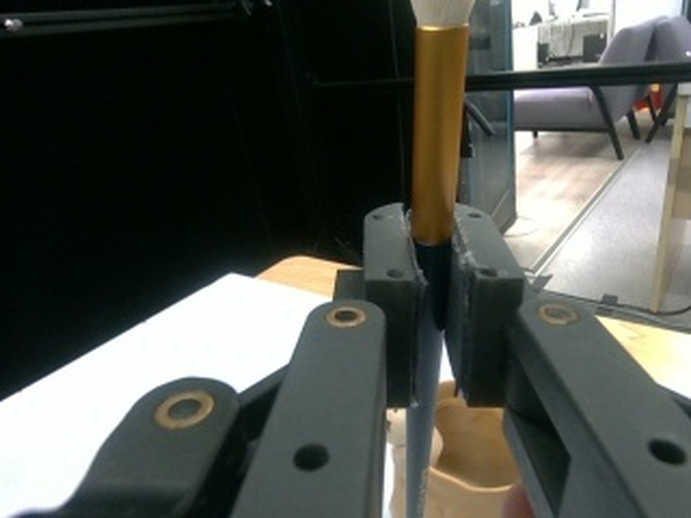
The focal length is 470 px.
How far back from the lens is the holder at pixel <473, 454>?
(1) 12 centimeters (2) 6 centimeters (3) 27 centimeters (4) 3 centimeters
Answer:
(3)
Where along the depth axis is the spot at pixel <515, 365>, counting from the camera?
(1) 8 centimeters (2) 5 centimeters (3) 12 centimeters (4) 3 centimeters
Answer:
(1)
Please compare the spot at pixel <553, 367> and the gold ferrule at pixel <441, 119> and say which is nearer to the camera.
(1) the spot at pixel <553, 367> (2) the gold ferrule at pixel <441, 119>
Answer:
(1)
Compute the norm of the vector from the holder at pixel <473, 454> to the gold ferrule at pixel <441, 119>.
(1) 23 centimeters (2) 51 centimeters
Answer:
(1)
How far are the spot at pixel <553, 367> and the spot at pixel <515, 365> from each other?
Answer:
2 centimeters
camera to the spot at pixel <247, 240> distance pls
(1) 213 centimeters (2) 148 centimeters
Answer:
(2)
Roughly how far is the spot at pixel <355, 193> from the spot at pixel <577, 417> in the actual scene?
(1) 46 centimeters (2) 266 centimeters (3) 148 centimeters (4) 83 centimeters
Answer:
(3)
Is the spot at pixel <577, 417> at a shallower depth than the spot at pixel <258, 158>?
(1) Yes (2) No
Answer:
(1)
